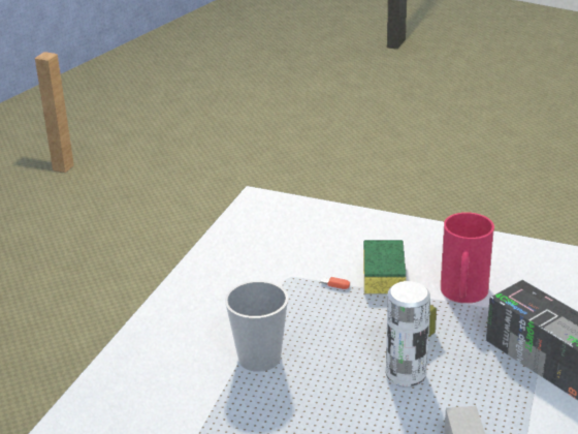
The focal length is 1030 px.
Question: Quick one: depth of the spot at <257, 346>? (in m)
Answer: 1.34 meters

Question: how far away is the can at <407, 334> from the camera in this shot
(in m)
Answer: 1.28 meters

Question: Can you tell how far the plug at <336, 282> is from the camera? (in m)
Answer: 1.52 meters

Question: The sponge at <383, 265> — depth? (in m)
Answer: 1.51 meters

